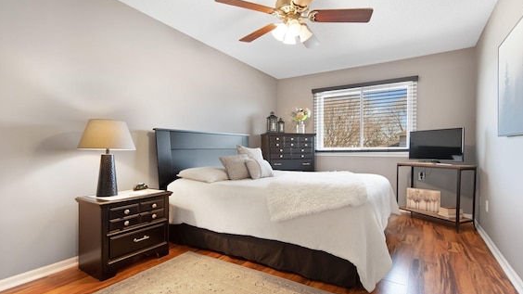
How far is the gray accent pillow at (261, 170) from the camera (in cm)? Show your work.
Endpoints: (247, 169), (272, 169)
Actual span ≈ 30.2 cm
Span in the image = 272 − 247 = 25 px
Focal length ≈ 250 px
Distance from the camera = focal length × actual span / span in the image = 250 × 30.2 / 25 = 302.0 cm
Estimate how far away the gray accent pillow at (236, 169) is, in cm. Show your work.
Endpoints: (219, 159), (246, 159)
Actual span ≈ 32.6 cm
Span in the image = 246 − 219 = 27 px
Distance from the camera = focal length × actual span / span in the image = 250 × 32.6 / 27 = 301.9 cm
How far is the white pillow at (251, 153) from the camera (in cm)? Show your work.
Endpoints: (237, 151), (262, 154)
Actual span ≈ 34.2 cm
Span in the image = √((262 − 237)² + (154 − 151)²) = 25 px
Distance from the camera = focal length × actual span / span in the image = 250 × 34.2 / 25 = 342.0 cm
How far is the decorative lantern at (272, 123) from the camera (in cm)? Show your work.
Endpoints: (272, 111), (272, 131)
Actual span ≈ 39.0 cm
Span in the image = 131 − 111 = 20 px
Distance from the camera = focal length × actual span / span in the image = 250 × 39.0 / 20 = 487.5 cm
